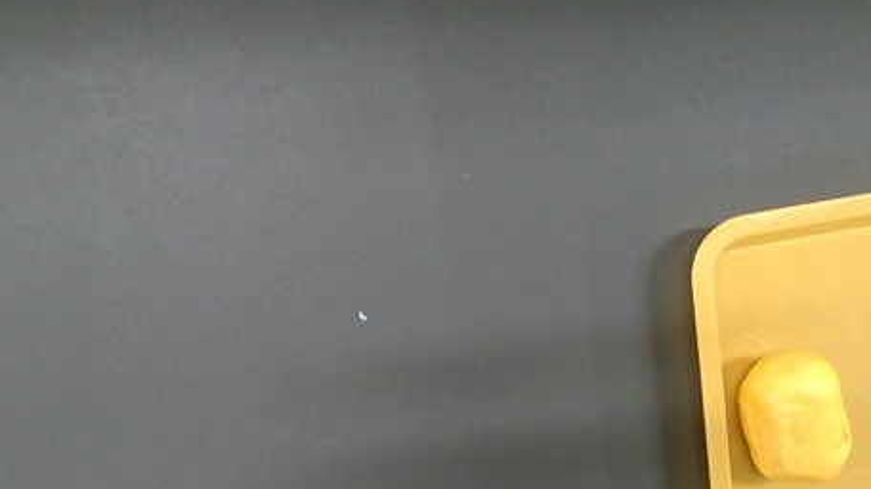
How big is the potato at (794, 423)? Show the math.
Real size ≈ 8.1 cm
Opposite edges: (781, 354), (805, 478)
Size in the image = √((805 - 781)² + (478 - 354)²) = 126 px
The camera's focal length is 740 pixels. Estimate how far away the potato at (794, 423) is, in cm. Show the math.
Distance = focal length × real size / size in the image = 740 × 8.1 / 126 = 47.6 cm
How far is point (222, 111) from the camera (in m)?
0.470
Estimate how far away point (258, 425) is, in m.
0.503
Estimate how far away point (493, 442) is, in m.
0.511
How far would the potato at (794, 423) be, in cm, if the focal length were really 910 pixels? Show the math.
Distance = focal length × real size / size in the image = 910 × 8.1 / 126 = 58.5 cm
